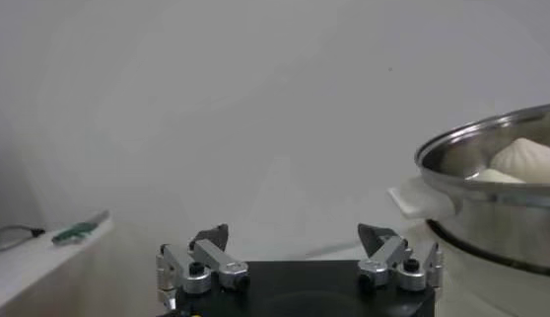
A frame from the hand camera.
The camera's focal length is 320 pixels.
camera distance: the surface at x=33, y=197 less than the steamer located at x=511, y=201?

no

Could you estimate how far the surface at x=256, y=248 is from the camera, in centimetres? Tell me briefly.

The camera sees the surface at x=256, y=248 at a depth of 69.2 cm.

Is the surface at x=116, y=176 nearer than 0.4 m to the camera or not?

no

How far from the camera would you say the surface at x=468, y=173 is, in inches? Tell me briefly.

The camera sees the surface at x=468, y=173 at a depth of 17.0 in.

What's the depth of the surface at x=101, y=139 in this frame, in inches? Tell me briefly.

The surface at x=101, y=139 sits 26.4 in from the camera.

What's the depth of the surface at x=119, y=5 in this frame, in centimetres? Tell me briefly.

The distance between the lens and the surface at x=119, y=5 is 61.6 cm.

